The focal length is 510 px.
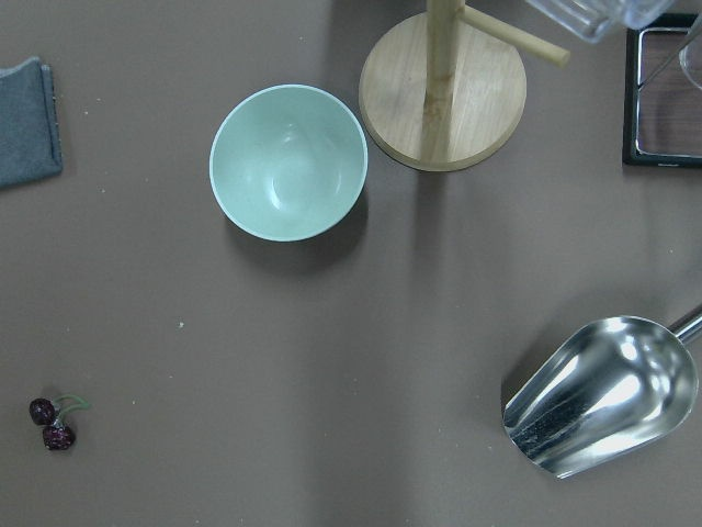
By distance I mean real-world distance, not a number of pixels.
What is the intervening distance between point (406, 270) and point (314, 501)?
0.216 metres

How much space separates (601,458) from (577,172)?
9.32 inches

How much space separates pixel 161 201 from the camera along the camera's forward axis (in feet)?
1.614

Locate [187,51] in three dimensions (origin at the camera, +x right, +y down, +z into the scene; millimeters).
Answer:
(-166, -211, 508)

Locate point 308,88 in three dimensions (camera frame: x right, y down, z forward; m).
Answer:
(-0.037, -0.146, 0.427)

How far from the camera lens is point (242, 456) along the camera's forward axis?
453 mm

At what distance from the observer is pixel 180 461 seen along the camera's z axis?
459 millimetres

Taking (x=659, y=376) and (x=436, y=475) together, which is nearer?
(x=659, y=376)

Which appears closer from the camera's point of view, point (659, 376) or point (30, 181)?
point (659, 376)

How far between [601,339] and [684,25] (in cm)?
28.6

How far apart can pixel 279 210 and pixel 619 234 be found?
0.978ft

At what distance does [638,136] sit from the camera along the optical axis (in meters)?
0.437

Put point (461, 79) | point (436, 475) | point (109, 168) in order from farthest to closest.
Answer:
point (109, 168)
point (461, 79)
point (436, 475)

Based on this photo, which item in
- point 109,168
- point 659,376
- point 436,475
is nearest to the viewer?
point 659,376

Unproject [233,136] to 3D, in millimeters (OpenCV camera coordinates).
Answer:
(-104, -109, 441)

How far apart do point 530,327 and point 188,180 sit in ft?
1.129

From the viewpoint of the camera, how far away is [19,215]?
510 millimetres

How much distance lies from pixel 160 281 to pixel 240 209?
0.379 ft

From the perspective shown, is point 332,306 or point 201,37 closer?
point 332,306

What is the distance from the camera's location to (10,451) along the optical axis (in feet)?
1.580

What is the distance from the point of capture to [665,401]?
1.266 feet

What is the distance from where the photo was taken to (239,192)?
1.472 feet

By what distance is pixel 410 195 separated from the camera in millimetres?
462
